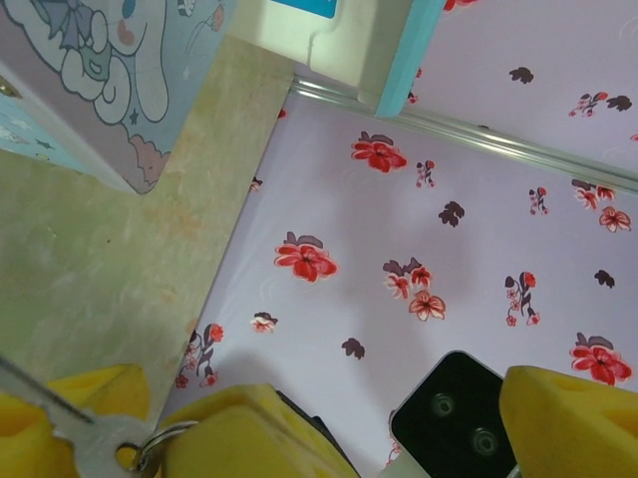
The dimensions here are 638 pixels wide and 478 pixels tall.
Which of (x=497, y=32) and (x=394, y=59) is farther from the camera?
(x=497, y=32)

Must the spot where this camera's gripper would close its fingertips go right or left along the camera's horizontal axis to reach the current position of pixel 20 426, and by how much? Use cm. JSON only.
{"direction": "left", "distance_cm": 5.4}

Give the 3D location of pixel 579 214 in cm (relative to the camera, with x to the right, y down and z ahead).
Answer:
(55.4, -5.1, 82.4)

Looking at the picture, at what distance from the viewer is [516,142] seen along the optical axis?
834 millimetres

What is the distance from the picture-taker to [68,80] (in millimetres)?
108

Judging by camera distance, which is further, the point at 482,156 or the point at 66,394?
the point at 482,156

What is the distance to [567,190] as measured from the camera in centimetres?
83.9

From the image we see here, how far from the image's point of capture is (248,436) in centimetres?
6.7

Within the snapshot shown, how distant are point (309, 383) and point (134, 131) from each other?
60.1 cm

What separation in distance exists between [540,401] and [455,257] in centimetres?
72.7

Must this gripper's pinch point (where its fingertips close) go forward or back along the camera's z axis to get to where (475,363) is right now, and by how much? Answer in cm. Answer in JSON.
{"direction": "forward", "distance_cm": 4.7}

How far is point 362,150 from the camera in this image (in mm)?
825

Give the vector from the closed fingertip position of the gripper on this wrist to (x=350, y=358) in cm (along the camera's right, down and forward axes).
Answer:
(5.4, 18.3, 59.6)

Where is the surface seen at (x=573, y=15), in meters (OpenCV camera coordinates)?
(0.373, -0.327, 0.569)

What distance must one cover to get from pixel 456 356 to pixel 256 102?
0.52 meters

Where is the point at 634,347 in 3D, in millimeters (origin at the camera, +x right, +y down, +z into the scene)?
(607, 209, 746)

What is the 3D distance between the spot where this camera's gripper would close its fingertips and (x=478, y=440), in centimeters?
7.2

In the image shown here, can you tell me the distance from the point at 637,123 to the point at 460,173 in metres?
0.32

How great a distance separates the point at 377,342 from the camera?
0.70m

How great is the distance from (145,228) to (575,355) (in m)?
0.78

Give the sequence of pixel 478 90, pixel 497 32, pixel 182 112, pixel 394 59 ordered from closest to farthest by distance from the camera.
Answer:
pixel 182 112
pixel 394 59
pixel 497 32
pixel 478 90

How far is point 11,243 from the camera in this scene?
201 millimetres

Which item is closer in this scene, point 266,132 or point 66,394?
point 66,394

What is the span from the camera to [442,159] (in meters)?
0.83

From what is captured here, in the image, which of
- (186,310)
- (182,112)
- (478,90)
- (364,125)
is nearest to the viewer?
(182,112)

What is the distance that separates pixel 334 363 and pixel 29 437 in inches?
25.86

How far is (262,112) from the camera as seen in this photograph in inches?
24.81
